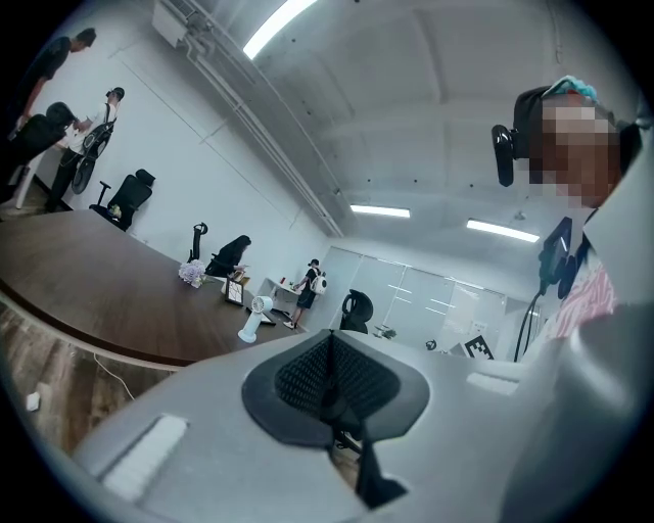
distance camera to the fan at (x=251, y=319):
20.1 in
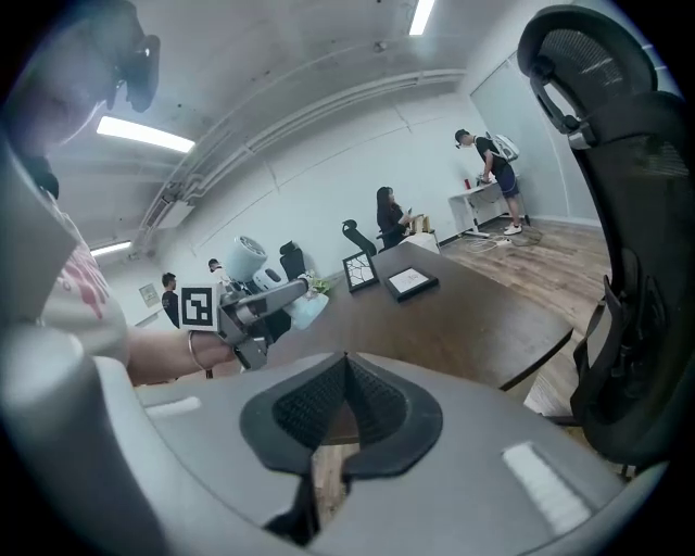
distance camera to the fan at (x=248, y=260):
8.8 in
